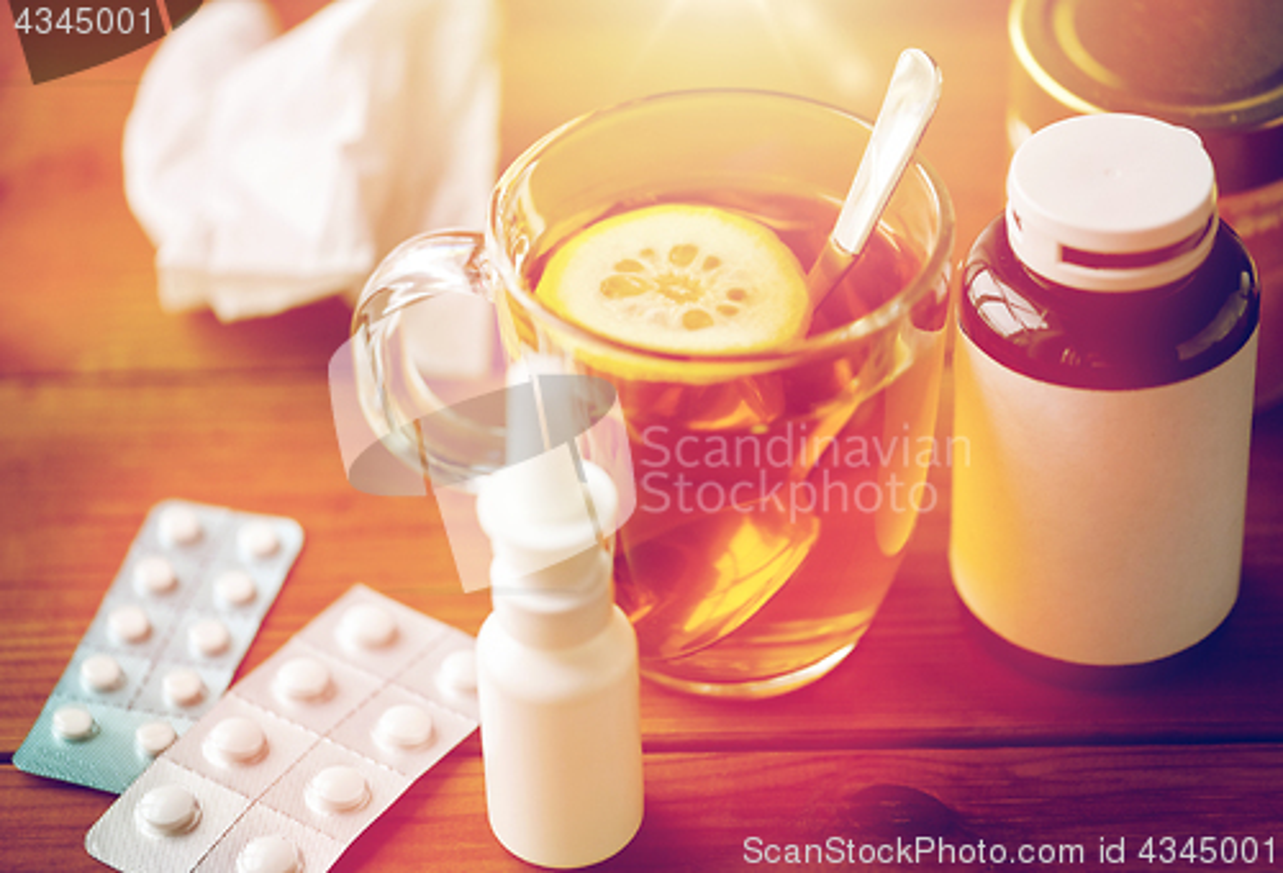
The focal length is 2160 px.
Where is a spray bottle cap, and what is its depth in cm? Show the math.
Pixel: (547, 530)
Edge pixels: (527, 368), (560, 645)
Size in the image = √((560 − 527)² + (645 − 368)²) = 279 px
True size ≈ 5.0 cm
Distance from the camera = focal length × true size / size in the image = 2160 × 5.0 / 279 = 38.7 cm
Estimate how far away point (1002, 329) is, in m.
0.42
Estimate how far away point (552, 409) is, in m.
0.41
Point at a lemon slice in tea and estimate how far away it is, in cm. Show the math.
Pixel: (681, 283)
Edge pixels: (545, 270), (804, 293)
Size in the image = √((804 − 545)² + (293 − 270)²) = 260 px
True size ≈ 5.2 cm
Distance from the camera = focal length × true size / size in the image = 2160 × 5.2 / 260 = 43.2 cm
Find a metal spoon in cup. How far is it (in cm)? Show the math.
Pixel: (878, 168)
Edge pixels: (814, 309), (927, 57)
Size in the image = √((927 − 814)² + (309 − 57)²) = 276 px
True size ≈ 5.3 cm
Distance from the camera = focal length × true size / size in the image = 2160 × 5.3 / 276 = 41.5 cm
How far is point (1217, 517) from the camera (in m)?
0.43
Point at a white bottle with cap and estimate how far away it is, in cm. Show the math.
Pixel: (1104, 399)
Edge pixels: (1094, 661), (1114, 116)
Size in the image = √((1114 − 1094)² + (661 − 116)²) = 545 px
True size ≈ 10.5 cm
Distance from the camera = focal length × true size / size in the image = 2160 × 10.5 / 545 = 41.6 cm
